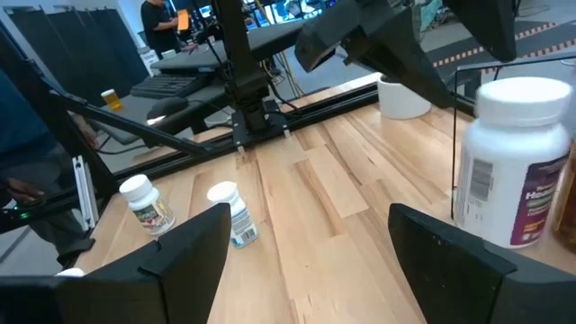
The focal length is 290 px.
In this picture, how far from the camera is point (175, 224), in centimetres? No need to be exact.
The depth is 49 centimetres.
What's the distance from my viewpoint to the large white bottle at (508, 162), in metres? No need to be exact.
Depth: 0.20 metres.
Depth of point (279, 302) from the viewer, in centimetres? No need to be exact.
Maybe 31 centimetres.
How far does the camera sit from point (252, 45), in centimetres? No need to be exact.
96 centimetres or so.
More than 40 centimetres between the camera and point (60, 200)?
Yes.
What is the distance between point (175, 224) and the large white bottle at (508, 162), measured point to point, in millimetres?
Estimated: 460 millimetres.
